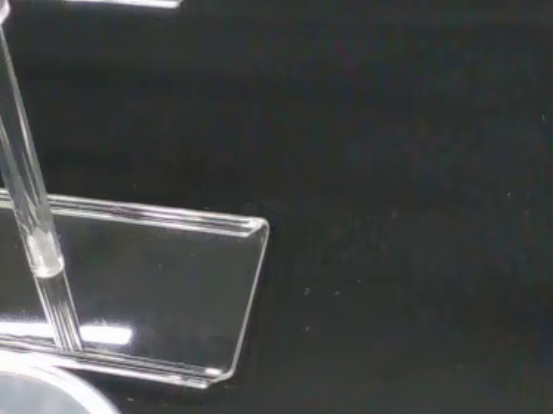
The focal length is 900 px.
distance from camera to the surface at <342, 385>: 15.0 inches
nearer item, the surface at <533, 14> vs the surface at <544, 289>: the surface at <544, 289>
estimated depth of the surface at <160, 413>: 14.6 inches
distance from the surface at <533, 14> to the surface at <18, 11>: 12.8 inches
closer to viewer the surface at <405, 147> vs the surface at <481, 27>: the surface at <405, 147>
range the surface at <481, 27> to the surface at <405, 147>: 4.8 inches
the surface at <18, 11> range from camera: 23.3 inches
